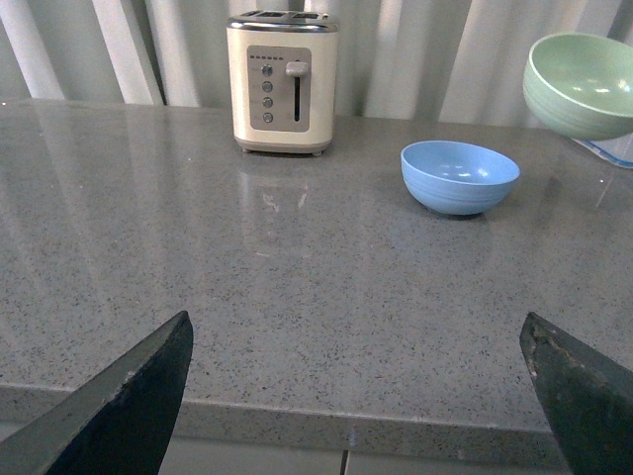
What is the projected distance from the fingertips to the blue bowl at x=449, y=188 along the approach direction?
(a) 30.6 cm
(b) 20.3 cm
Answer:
(a) 30.6 cm
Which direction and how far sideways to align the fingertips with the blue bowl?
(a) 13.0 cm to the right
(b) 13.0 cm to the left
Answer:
(a) 13.0 cm to the right
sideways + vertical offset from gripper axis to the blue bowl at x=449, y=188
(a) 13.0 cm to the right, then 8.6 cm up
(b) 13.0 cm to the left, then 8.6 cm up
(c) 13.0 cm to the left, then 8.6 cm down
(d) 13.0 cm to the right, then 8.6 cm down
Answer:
(d) 13.0 cm to the right, then 8.6 cm down
